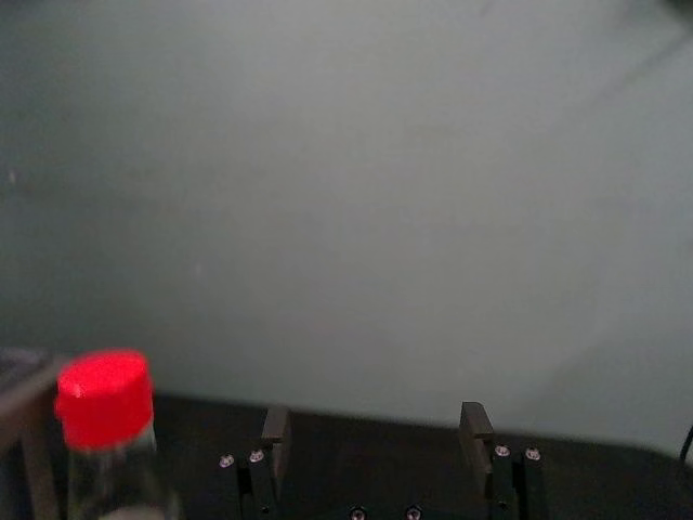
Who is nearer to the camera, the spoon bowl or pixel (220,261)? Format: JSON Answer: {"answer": null}
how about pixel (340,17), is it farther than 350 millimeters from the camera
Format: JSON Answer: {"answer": true}
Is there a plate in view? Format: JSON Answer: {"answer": false}
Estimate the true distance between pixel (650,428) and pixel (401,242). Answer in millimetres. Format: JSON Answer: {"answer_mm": 521}
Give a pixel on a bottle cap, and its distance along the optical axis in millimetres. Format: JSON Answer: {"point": [104, 400], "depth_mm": 144}
